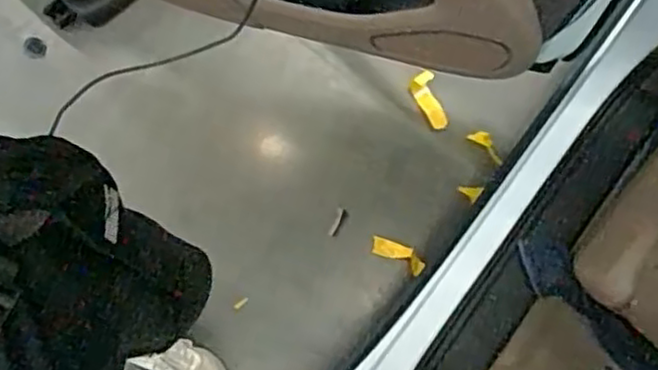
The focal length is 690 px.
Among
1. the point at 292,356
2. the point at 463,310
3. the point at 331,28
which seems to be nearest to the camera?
the point at 331,28

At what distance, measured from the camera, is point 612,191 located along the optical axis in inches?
41.34

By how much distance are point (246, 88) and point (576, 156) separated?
78.8 centimetres

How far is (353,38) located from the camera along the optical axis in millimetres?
1041

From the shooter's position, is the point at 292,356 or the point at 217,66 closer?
the point at 292,356

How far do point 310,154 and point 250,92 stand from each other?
0.204m

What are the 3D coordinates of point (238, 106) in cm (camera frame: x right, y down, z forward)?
(-20.8, -18.0, 159.2)

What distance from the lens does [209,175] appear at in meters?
1.557

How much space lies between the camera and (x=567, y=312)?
41.78 inches

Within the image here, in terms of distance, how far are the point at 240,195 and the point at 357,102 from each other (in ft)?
1.095

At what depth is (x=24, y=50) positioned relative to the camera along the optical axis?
156.0cm

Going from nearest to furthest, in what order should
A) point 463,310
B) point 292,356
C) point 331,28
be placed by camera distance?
point 331,28 → point 463,310 → point 292,356

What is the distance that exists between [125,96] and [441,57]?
83.9cm

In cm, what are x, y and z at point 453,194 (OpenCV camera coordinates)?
(26.5, 2.0, 147.4)

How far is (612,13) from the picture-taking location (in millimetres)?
1147

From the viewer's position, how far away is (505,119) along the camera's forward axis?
1468 millimetres

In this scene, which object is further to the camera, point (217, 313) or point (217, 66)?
point (217, 66)

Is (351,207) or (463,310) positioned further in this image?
(351,207)

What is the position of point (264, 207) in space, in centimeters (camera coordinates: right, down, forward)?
(-14.2, 5.0, 153.3)

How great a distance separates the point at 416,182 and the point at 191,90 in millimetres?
555

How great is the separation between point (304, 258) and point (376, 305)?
0.611 feet

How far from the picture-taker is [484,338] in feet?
3.621

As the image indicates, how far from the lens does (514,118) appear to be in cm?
146.0
